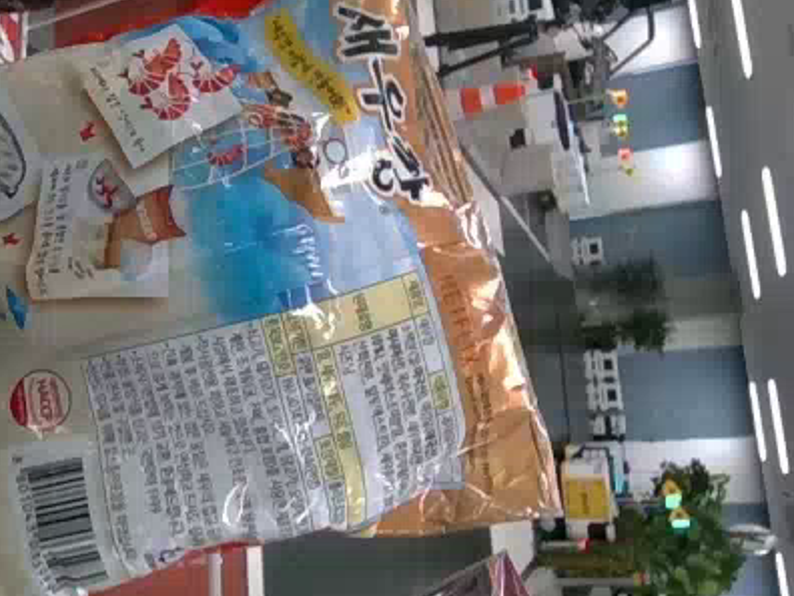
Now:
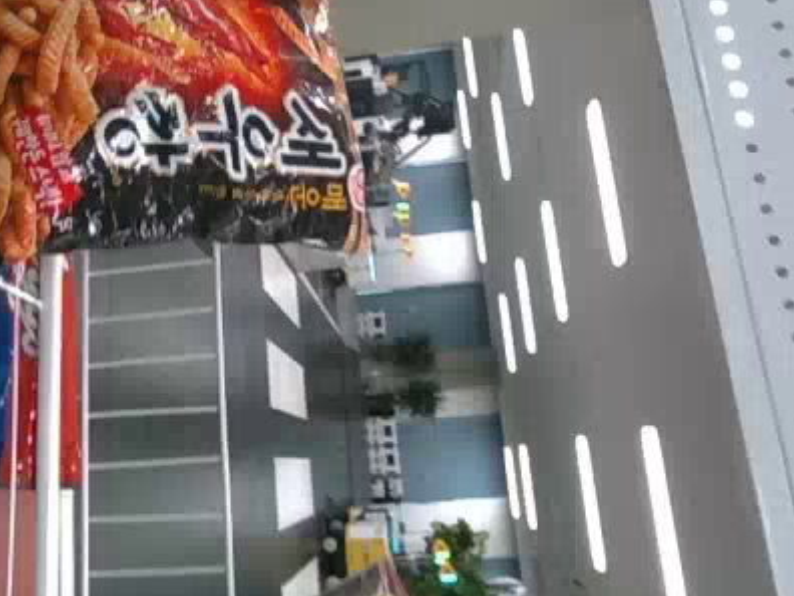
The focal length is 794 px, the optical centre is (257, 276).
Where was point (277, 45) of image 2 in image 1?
out of view
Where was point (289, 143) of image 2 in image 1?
out of view
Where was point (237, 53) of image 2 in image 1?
out of view
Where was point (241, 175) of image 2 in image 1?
out of view
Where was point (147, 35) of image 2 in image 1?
out of view
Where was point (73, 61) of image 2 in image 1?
out of view
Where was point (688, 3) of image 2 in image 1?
out of view
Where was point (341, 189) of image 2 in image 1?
out of view
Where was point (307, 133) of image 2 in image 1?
out of view
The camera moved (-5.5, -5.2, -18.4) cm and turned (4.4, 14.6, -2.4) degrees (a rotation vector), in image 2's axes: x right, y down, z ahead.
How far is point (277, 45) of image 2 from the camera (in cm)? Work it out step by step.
Match in image 1: out of view, so can't triangulate
Depth by eye ≈ 41.5 cm
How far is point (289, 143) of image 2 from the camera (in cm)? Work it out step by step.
Match in image 1: out of view, so can't triangulate
Depth by eye ≈ 40.5 cm
